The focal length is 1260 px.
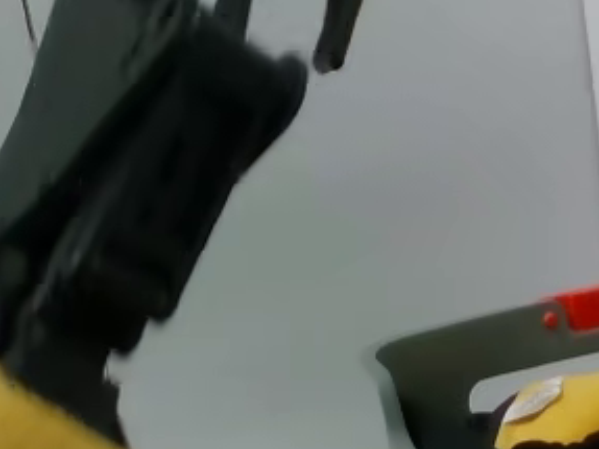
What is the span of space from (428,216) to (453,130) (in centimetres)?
6.4

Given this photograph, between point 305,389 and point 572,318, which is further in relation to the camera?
point 305,389

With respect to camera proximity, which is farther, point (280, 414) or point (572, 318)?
point (280, 414)

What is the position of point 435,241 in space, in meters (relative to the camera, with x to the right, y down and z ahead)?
(0.099, 0.013, 0.936)

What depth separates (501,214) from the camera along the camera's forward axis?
3.121 feet

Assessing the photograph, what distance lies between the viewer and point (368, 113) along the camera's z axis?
91.2 cm

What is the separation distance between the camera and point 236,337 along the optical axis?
2.951 ft

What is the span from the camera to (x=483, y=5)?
932 mm

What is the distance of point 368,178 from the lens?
91.7 cm

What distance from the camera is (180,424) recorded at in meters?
0.89

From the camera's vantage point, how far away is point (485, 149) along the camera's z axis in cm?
94.2

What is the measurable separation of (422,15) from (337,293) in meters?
0.20

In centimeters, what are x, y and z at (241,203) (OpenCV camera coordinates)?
(-4.1, -1.5, 89.2)

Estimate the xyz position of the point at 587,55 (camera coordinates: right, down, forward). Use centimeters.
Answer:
(20.8, -12.2, 95.9)

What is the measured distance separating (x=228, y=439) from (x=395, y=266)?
0.575 ft

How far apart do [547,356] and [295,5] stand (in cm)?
30.9

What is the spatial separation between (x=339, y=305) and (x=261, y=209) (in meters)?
0.09

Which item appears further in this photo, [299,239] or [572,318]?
[299,239]

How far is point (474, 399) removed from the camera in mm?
719

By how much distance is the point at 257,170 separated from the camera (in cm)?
89.3

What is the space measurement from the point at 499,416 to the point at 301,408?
28.1cm
